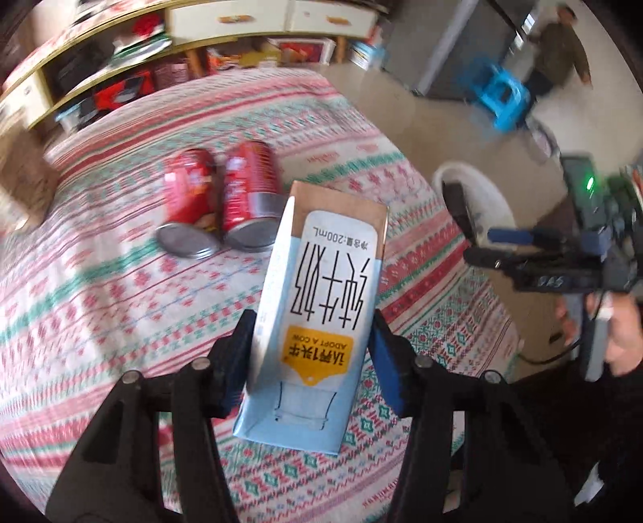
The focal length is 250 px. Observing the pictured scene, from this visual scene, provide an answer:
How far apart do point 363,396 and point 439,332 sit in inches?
3.86

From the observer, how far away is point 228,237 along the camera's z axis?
18.6 cm

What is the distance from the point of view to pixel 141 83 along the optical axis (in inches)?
22.81

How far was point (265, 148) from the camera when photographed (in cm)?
20.3

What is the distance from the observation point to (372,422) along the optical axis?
0.167 metres

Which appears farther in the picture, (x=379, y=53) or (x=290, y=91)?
(x=379, y=53)

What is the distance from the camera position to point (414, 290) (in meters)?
0.226

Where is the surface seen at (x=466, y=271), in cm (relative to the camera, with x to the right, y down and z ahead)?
(18.7, 2.1, 25.4)

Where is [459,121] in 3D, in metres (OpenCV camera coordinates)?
(0.873, -0.771, 1.102)

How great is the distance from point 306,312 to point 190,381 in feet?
0.170

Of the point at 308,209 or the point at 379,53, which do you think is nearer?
the point at 308,209

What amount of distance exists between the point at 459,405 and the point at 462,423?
0.647ft

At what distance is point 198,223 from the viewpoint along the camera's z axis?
174 mm

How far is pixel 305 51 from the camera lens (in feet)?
2.972

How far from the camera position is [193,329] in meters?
0.175

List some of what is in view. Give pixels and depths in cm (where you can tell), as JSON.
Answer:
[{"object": "patterned tablecloth", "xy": [120, 305], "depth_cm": 16.3}, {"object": "blue stool", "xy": [502, 96]}, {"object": "standing person", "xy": [563, 52]}]

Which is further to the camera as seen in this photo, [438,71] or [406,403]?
[438,71]

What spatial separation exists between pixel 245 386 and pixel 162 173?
0.779 feet
